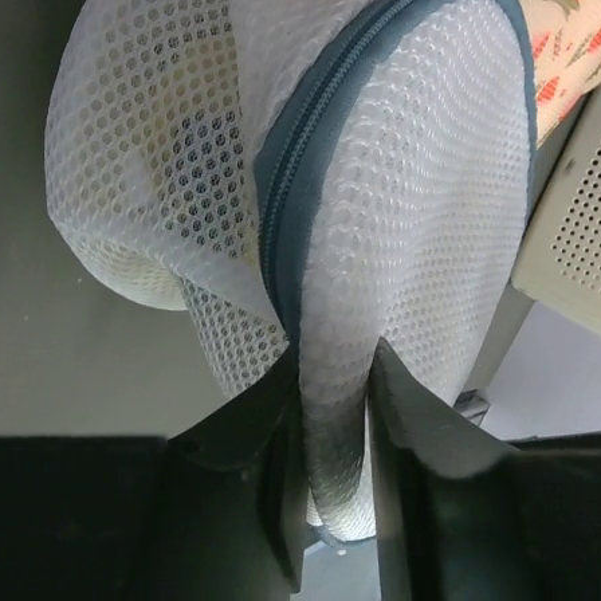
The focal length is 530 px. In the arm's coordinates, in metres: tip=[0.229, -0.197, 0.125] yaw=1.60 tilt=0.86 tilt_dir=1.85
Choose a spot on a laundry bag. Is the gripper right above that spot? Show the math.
Laundry bag: pixel (409, 199)
Going straight down, the gripper lands at: (130, 211)
Error right in the picture ≈ 0.016 m
Error up in the picture ≈ 0.044 m
Picture right, in the arm's axes = (cos(yaw), sin(yaw)) = (cos(1.60), sin(1.60)) = (-0.029, 1.000)
Picture up, in the arm's axes = (-sin(yaw), cos(yaw)) = (-1.000, -0.029)
Move = error right × picture right + error up × picture up = 0.016 × (-0.029, 1.000) + 0.044 × (-1.000, -0.029) = (-0.044, 0.015) m
Target = tip + move = (0.229, -0.197) + (-0.044, 0.015) = (0.185, -0.182) m
Length of the move = √((-0.044)² + 0.015²) = 0.046 m
Lined up (within 0.02 m)? 0.046 ≥ 0.02, so no
